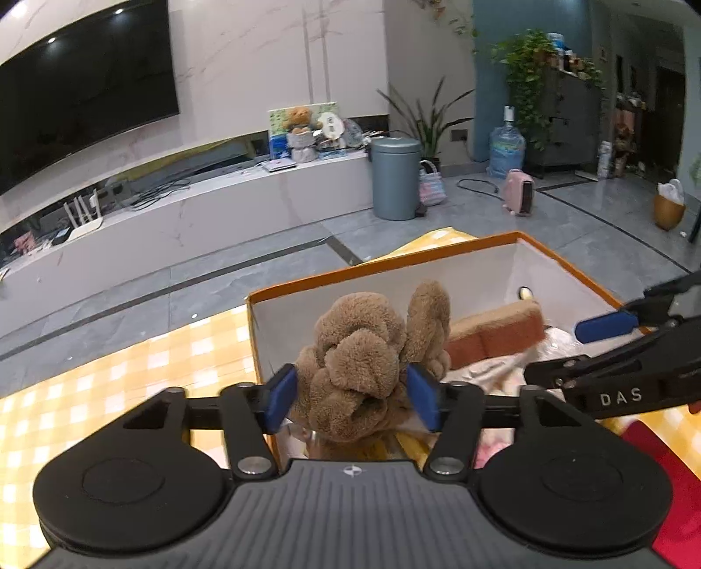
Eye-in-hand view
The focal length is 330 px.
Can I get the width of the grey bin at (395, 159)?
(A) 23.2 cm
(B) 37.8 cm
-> A
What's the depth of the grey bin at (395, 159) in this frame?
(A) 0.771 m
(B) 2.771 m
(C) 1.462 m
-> C
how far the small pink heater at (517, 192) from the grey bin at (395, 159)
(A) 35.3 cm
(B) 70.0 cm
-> B
